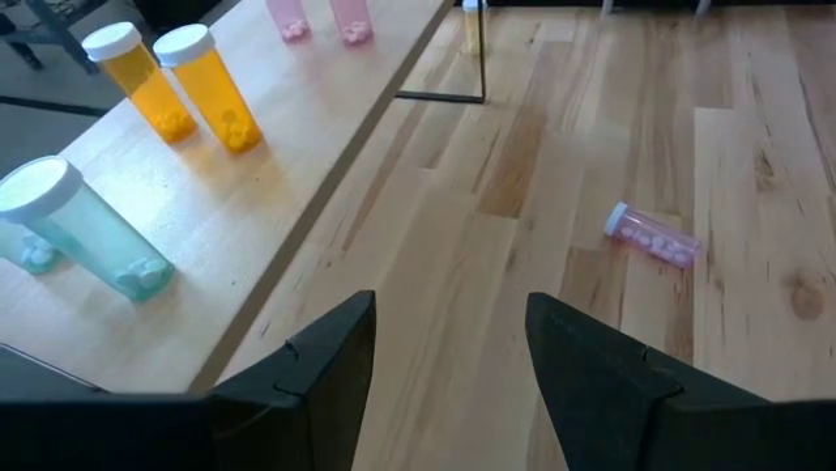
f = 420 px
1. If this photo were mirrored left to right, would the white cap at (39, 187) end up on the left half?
No
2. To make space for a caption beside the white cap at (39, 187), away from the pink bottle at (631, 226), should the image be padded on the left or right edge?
Left
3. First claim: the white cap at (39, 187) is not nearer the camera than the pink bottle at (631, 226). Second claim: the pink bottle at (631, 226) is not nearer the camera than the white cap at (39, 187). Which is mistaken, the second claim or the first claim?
The first claim
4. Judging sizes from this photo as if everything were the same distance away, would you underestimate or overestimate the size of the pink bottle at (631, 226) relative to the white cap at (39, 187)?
Underestimate
